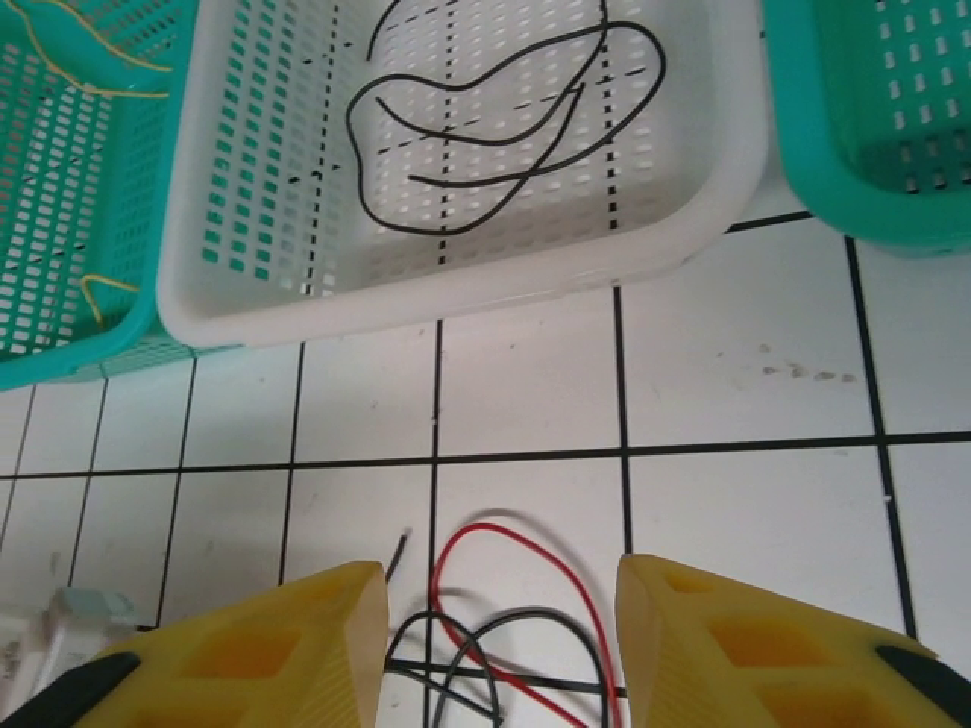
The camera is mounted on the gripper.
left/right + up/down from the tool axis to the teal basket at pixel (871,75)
right 16.6 centimetres; up 7.2 centimetres
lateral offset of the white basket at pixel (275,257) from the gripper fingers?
left 11.7 centimetres
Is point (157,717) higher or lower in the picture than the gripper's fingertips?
lower
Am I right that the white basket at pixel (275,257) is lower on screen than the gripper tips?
no
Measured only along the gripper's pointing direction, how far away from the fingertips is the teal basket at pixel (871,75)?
22.2 centimetres
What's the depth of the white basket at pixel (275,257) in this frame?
32.4 centimetres
